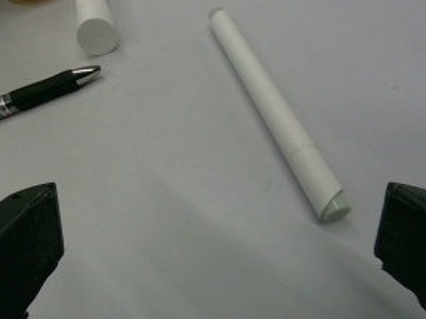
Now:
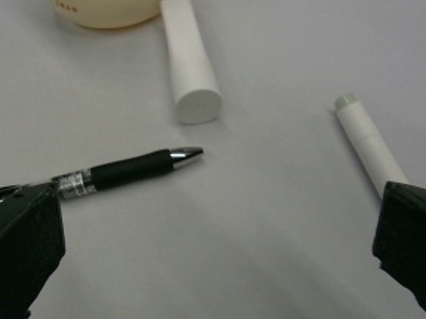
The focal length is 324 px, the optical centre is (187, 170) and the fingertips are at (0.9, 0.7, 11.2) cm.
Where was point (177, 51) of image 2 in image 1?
out of view
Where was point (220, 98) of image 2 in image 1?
[115, 29]
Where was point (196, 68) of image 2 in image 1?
[91, 6]
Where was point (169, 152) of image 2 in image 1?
[72, 71]
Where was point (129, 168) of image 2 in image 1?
[42, 88]
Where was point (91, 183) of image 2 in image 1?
[12, 103]
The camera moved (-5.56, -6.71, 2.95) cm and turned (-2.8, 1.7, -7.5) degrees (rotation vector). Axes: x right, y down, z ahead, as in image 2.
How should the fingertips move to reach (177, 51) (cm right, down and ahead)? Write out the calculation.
Match in image 1: out of view, so can't triangulate
Depth: about 17.4 cm
Right of the camera = (x - centre x) * depth / focal length = (177 - 187) * 17.4 / 324 = -0.5 cm
Down from the camera = (y - centre y) * depth / focal length = (51 - 170) * 17.4 / 324 = -6.4 cm
Offset = (right, down, depth) - fingertips = (-0.5, -6.4, 17.4) - (0.9, 0.7, 11.2) = (-1.4, -7.1, 6.2) cm
Between the fingers? no
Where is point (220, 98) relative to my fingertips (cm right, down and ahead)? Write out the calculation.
Match in image 1: (115, 29)
Lens distortion: small
Corrected for the turn = (115, 29) rotated by (2.8, -1.7, 7.5) degrees = (124, 0)
Parallax in y = 0 - 98 = -98 px
Pixels from centre = 0 - 170 = -170 px
Depth = (focal length * move down - pixels from centre * move ahead) / parallax = (324 * (-6.71) - (-170) * 2.95) / (-98) = (-2174.04 - (-501.5)) / (-98) = -1672.54 / (-98) = 17.1 cm
Right of the camera = (x - centre x) * depth / focal length = (220 - 187) * 17.1 / 324 = 1.7 cm
Down from the camera = (y - centre y) * depth / focal length = (98 - 170) * 17.1 / 324 = -3.8 cm
Offset = (right, down, depth) - fingertips = (1.7, -3.8, 17.1) - (0.9, 0.7, 11.2) = (0.8, -4.5, 5.9) cm
Between the fingers? no
